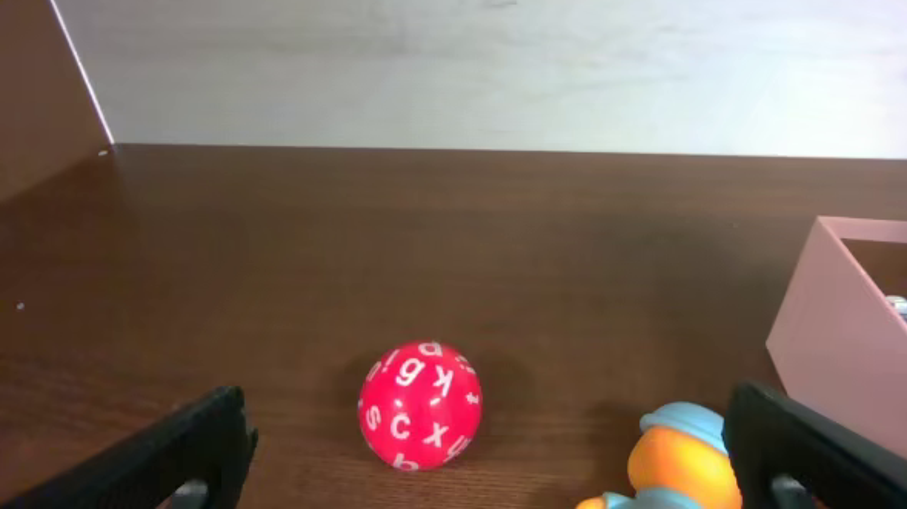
Seen from the wrist camera, if the duck at (684,455) were carried over to a box held by the gripper, which way would the duck at (684,455) move, left or right?

left

Horizontally speaking, is the ball at (418,406) between the duck at (684,455) and the left edge of the image?

yes

